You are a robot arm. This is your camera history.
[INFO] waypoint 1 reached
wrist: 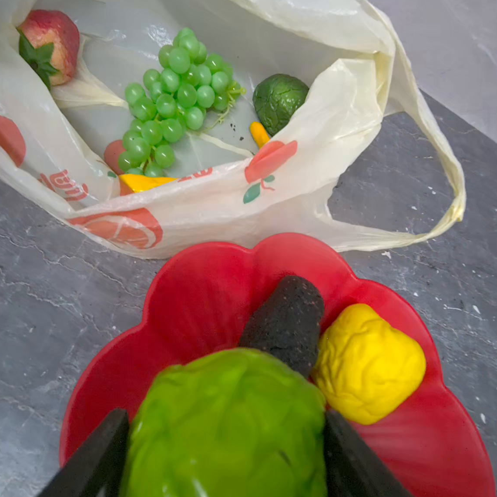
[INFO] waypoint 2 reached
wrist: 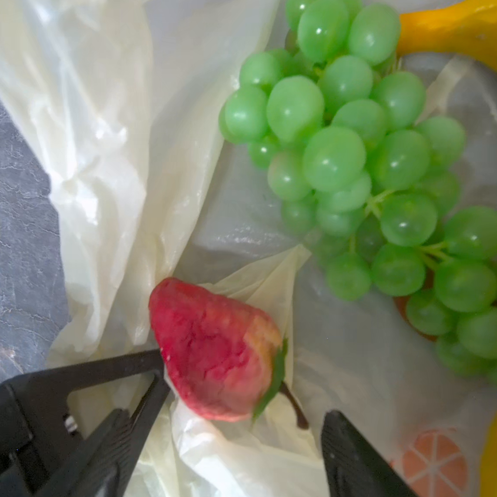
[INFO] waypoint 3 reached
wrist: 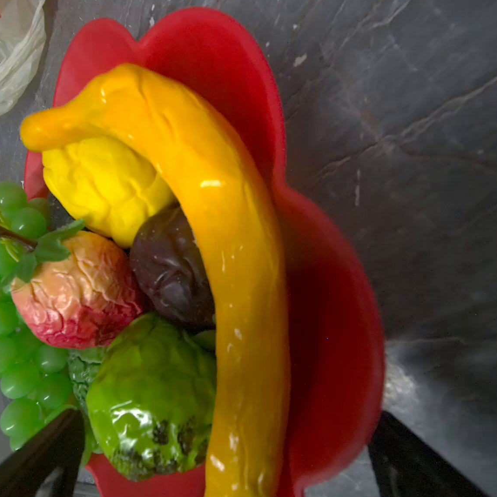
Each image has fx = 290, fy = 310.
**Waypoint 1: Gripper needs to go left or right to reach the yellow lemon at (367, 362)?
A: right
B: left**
A: right

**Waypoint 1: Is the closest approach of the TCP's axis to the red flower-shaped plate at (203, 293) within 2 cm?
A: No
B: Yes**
A: No

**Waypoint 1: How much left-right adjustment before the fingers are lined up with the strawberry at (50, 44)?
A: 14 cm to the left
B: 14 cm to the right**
A: 14 cm to the left

